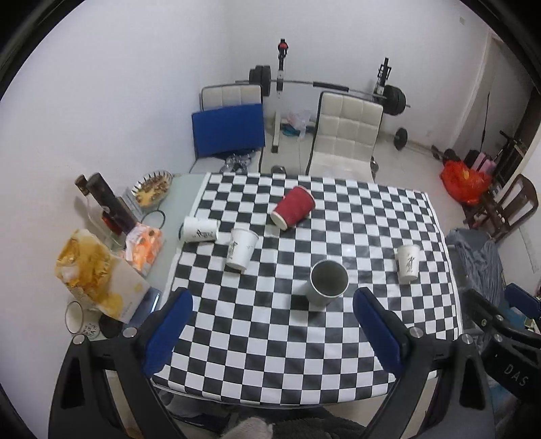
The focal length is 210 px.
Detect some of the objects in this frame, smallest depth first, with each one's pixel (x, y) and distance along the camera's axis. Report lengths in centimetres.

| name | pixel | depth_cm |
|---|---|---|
| dark glass bottle | [96, 185] | 36.9 |
| gray metal cup | [328, 280] | 44.6 |
| white paper cup | [408, 255] | 48.0 |
| white paper cup | [243, 242] | 49.9 |
| white paper cup | [194, 229] | 52.1 |
| red paper cup | [298, 203] | 55.9 |
| snack bowl | [150, 190] | 66.5 |
| white chair | [347, 126] | 111.2 |
| blue board | [232, 129] | 116.7 |
| barbell | [393, 100] | 142.9 |

